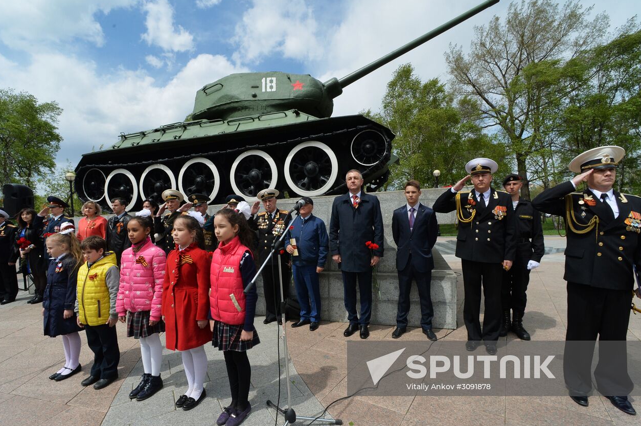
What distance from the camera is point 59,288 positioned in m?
3.18

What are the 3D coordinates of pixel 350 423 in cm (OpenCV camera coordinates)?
(22, 155, 225)

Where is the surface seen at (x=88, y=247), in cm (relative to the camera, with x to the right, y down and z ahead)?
(-223, 33, 291)

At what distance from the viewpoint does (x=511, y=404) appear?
240 centimetres

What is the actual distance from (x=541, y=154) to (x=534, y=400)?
68.5 feet

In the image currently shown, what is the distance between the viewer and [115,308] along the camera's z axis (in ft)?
9.39

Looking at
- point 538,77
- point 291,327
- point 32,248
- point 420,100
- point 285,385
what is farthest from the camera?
point 420,100

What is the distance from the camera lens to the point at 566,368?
2568mm

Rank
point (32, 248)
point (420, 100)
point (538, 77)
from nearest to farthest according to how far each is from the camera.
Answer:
1. point (32, 248)
2. point (538, 77)
3. point (420, 100)

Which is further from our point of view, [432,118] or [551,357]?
[432,118]

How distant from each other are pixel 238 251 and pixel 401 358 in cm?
212

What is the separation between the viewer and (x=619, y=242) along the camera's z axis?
2.43m

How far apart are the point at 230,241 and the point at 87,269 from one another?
171 centimetres

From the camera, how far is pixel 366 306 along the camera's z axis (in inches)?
157

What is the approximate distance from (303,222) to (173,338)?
7.55 ft

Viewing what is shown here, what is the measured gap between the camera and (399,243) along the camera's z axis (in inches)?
154

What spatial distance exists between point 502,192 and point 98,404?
4.45 metres

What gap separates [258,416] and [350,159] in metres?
5.61

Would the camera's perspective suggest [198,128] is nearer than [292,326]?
No

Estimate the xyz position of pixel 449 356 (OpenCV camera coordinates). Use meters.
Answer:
(1.38, 1.52, 3.24)

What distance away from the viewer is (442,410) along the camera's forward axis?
234cm

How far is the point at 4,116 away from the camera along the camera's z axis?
2688 cm

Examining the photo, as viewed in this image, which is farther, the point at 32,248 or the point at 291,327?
the point at 32,248
